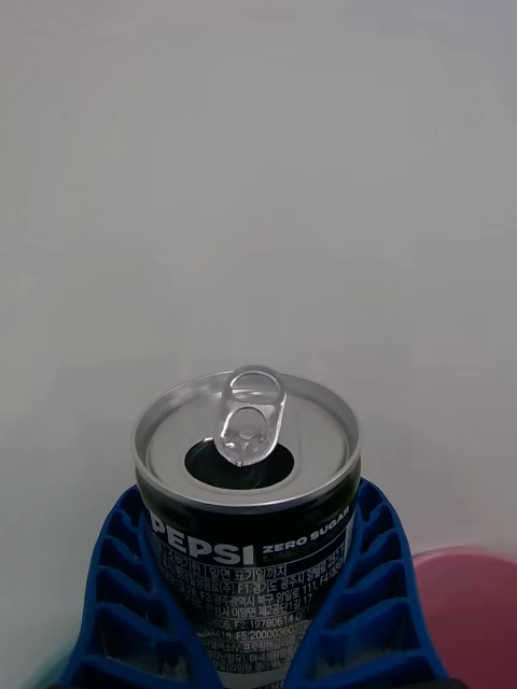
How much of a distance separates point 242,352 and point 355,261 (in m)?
0.059

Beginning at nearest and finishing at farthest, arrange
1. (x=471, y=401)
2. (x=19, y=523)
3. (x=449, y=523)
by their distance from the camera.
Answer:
1. (x=19, y=523)
2. (x=471, y=401)
3. (x=449, y=523)

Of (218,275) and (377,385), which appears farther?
(377,385)

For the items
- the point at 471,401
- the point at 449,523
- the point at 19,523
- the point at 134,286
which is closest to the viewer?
the point at 134,286

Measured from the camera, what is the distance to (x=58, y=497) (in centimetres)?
18.0

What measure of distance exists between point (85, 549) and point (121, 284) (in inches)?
4.97

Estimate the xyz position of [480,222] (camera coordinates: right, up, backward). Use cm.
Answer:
(9.5, 5.3, -17.8)

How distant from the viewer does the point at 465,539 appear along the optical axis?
0.266 m

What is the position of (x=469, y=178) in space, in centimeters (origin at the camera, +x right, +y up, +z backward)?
(8.6, 6.8, -17.0)

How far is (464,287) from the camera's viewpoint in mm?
188

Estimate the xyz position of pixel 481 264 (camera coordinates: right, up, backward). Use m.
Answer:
(0.099, 0.036, -0.186)

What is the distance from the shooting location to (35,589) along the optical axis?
19.5 centimetres

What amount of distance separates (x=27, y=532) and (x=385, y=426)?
0.170 meters

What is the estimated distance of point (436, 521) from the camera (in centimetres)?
25.1

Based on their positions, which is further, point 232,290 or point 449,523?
point 449,523

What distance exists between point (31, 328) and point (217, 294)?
0.068 metres

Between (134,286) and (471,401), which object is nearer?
(134,286)

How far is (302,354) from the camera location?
18.1cm

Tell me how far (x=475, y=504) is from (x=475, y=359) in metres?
0.105

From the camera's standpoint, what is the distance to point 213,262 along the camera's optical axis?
0.159 m

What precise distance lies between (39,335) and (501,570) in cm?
29.6

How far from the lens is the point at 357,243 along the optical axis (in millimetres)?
168

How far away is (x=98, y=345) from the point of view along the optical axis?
159mm
